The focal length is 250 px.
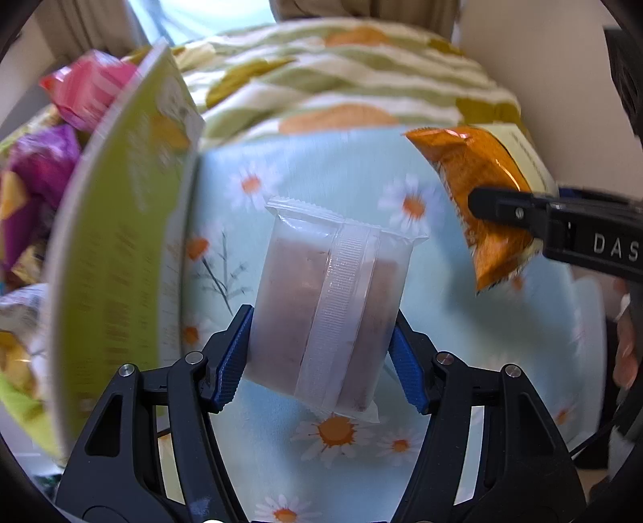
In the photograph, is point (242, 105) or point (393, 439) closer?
point (393, 439)

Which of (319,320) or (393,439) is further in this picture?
(393,439)

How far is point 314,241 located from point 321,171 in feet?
0.42

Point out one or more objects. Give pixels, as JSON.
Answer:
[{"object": "clear snack packet", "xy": [330, 298]}]

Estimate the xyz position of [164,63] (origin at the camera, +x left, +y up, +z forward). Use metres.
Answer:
(0.133, 0.157, 0.132)

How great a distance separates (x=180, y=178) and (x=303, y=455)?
0.801ft

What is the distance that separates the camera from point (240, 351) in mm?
87

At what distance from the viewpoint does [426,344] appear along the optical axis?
3.19 inches

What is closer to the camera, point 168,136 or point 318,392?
point 318,392

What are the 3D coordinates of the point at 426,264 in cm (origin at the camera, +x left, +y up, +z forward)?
(-8.1, -1.3, 18.0)

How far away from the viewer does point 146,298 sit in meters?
0.13

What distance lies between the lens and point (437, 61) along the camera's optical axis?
59.4 centimetres

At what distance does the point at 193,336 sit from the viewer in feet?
0.55

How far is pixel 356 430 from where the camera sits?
0.14 metres

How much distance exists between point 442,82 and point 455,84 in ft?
0.16

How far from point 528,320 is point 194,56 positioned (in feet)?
3.51

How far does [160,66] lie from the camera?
12.7cm

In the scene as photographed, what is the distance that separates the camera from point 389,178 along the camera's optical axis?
0.688 feet
